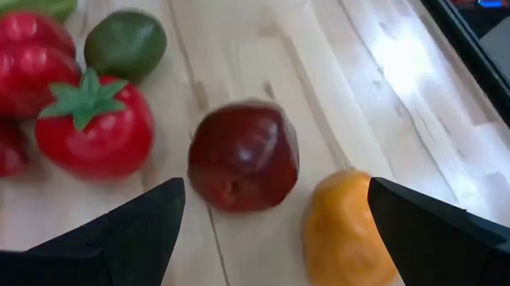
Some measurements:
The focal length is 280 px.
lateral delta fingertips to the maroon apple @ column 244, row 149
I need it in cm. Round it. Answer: 2 cm to the left
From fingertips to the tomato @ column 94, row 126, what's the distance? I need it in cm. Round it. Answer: 12 cm
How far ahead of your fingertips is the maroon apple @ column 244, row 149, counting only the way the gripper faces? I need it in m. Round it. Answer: 0.06 m
